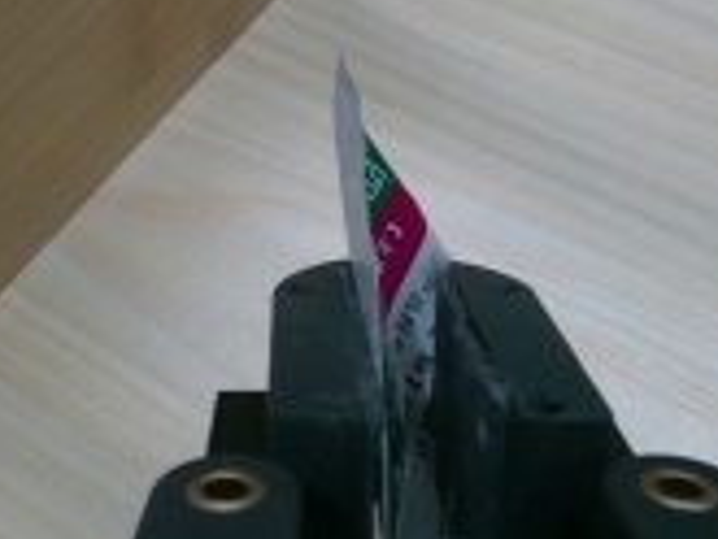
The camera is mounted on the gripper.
The depth of the point at <533, 136> is 7.7 in.
A string stretched from the point at <163, 36> to the point at <63, 515> would measure 3.4 in.
Going straight from the point at <607, 332> to the point at <533, 136> covers 1.8 in.
A string stretched from the point at <232, 193> to the point at <154, 36> would measure 1.3 in.
Seen from the camera, the point at <506, 349> lies at a depth of 3.3 in.
